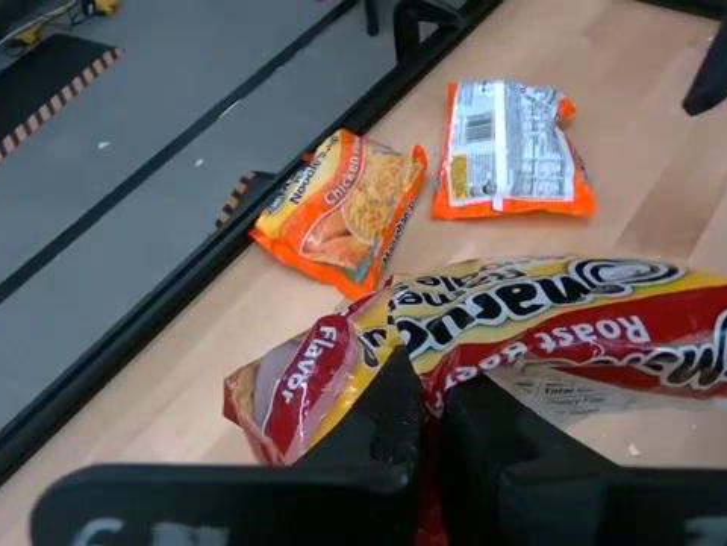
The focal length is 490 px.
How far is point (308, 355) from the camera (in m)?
0.119
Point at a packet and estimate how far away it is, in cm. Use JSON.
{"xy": [512, 167], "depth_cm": 38.8}
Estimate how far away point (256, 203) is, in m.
0.408
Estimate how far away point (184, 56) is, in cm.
207.6
